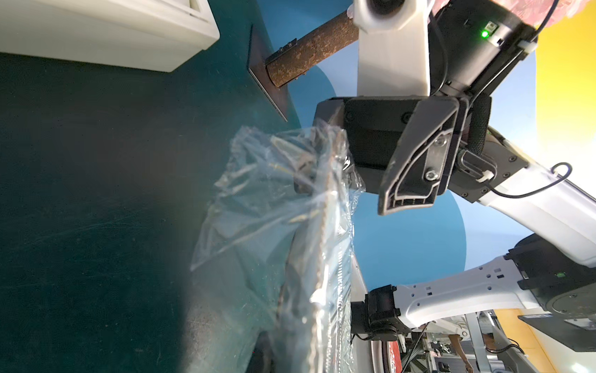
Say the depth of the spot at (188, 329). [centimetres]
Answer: 21 centimetres
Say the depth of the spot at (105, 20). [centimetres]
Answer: 14 centimetres
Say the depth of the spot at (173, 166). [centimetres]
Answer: 23 centimetres
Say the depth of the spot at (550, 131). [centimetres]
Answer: 57 centimetres
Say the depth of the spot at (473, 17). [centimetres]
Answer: 19 centimetres
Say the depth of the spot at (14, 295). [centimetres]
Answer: 12 centimetres
